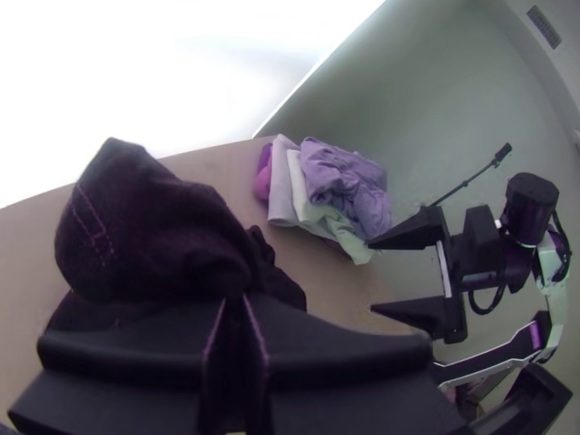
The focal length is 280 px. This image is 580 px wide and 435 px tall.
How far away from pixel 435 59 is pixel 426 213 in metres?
1.480

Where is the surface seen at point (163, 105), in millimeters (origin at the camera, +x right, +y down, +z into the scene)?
(-307, -288, 610)

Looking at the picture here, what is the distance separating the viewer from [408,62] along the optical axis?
133.7 centimetres

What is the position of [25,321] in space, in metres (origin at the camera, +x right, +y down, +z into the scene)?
(-0.274, 0.114, 0.178)

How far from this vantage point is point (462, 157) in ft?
4.305

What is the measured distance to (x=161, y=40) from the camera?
433 mm

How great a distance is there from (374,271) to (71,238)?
0.736 meters

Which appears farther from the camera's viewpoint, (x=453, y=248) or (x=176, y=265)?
(x=453, y=248)

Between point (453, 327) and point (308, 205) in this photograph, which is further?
point (308, 205)

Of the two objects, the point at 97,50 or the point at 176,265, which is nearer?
the point at 176,265

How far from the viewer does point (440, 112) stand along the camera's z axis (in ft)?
4.377

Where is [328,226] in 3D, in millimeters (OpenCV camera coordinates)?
(79, 19, 567)

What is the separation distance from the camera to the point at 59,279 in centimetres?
23.0

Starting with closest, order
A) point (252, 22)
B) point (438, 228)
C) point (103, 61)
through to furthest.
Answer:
point (438, 228) < point (103, 61) < point (252, 22)

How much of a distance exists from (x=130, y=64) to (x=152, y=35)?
7.8cm

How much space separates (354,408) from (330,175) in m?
0.473

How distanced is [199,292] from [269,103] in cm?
100.4

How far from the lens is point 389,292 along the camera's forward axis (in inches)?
29.17

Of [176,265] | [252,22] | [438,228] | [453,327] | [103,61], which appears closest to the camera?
[176,265]

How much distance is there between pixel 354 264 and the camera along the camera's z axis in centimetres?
66.9

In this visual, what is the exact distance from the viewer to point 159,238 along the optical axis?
9.4cm

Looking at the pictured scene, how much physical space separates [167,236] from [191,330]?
49mm

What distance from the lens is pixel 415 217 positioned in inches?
12.00
